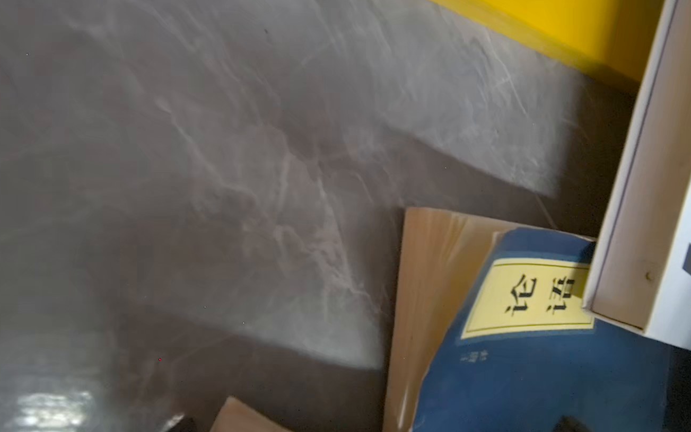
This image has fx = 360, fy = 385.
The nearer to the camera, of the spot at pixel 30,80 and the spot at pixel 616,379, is the spot at pixel 30,80.
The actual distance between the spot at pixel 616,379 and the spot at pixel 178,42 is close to 23cm.
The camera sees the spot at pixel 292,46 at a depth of 13cm.
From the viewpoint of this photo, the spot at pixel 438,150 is 15cm away.
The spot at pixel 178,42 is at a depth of 12cm.
